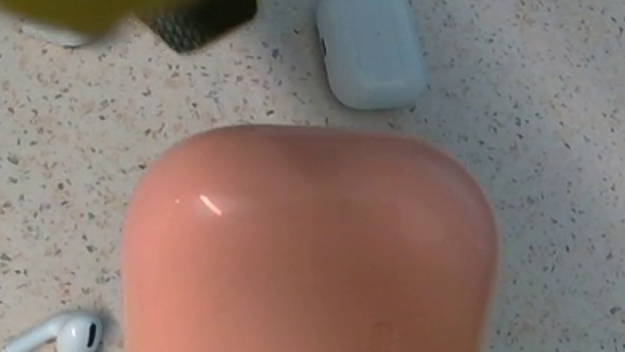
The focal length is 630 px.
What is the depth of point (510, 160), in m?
0.298
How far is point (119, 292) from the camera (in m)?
0.234
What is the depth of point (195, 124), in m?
0.263
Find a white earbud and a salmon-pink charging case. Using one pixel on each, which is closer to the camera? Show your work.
White earbud: pixel (75, 330), depth ≈ 21.9 cm
Salmon-pink charging case: pixel (310, 268), depth ≈ 6.5 cm
Depths: 6.5 < 21.9
Answer: salmon-pink charging case
